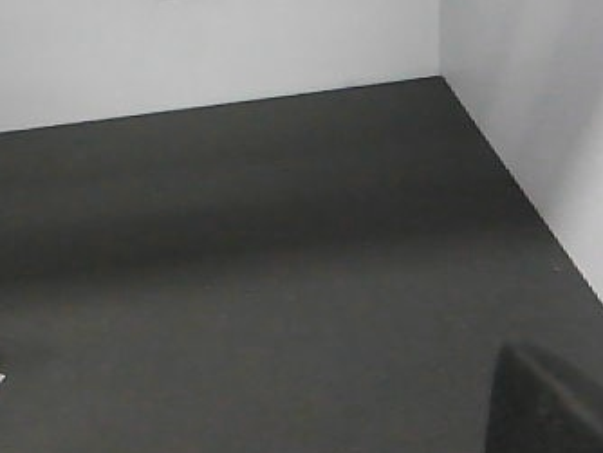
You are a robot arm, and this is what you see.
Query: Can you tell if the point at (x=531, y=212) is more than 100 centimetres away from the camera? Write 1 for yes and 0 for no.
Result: 0
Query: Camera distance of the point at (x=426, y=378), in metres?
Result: I'd say 0.523 metres.
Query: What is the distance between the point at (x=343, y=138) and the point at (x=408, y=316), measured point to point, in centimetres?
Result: Roughly 26.5 centimetres in a straight line.
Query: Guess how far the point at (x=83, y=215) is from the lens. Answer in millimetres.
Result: Around 719 millimetres.
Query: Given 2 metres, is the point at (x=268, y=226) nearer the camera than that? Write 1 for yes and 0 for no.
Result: 1
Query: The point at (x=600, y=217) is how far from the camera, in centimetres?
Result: Maybe 55.6 centimetres.
